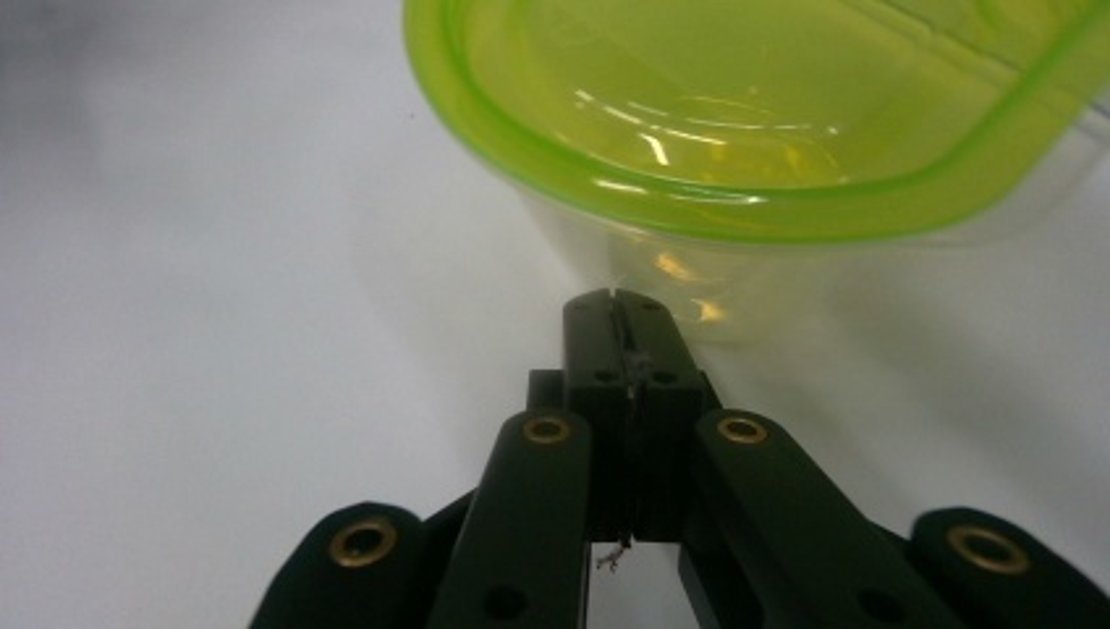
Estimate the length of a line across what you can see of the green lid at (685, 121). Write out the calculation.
Actual span ~ 15.9 cm
Edges: (446, 121), (1072, 121)
Apparent span = 1072 - 446 = 626 px
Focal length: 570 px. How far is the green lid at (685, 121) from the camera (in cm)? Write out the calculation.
Distance = focal length * actual span / apparent span = 570 * 15.9 / 626 = 14.5 cm
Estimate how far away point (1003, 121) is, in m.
0.14
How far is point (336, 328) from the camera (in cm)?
14.0
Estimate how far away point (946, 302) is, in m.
0.12
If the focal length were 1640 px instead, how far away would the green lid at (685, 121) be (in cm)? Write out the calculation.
Distance = focal length * actual span / apparent span = 1640 * 15.9 / 626 = 41.7 cm
